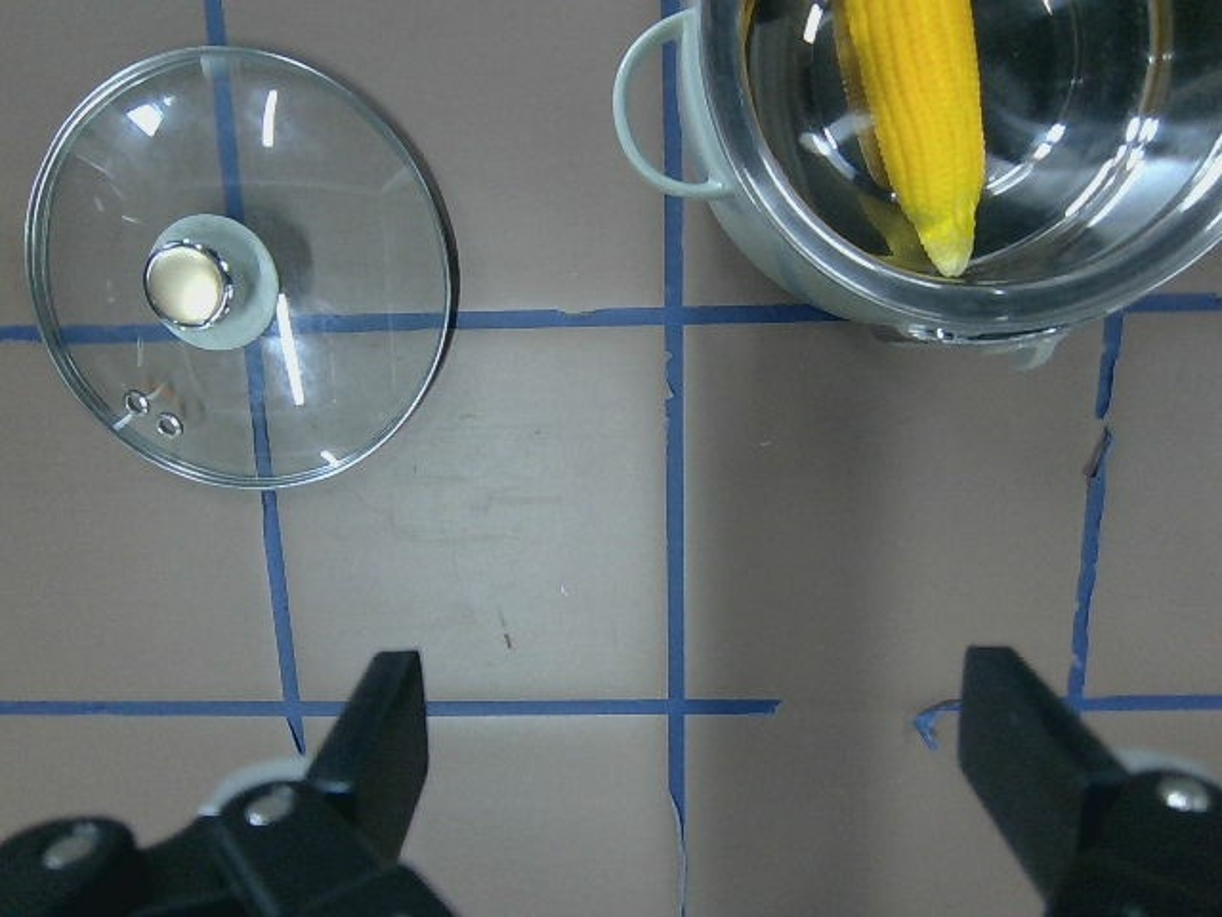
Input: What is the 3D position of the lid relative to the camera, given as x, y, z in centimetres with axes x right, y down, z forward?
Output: (-16.9, -5.2, 50.3)
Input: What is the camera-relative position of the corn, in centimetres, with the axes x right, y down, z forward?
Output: (12.3, -14.4, 37.9)
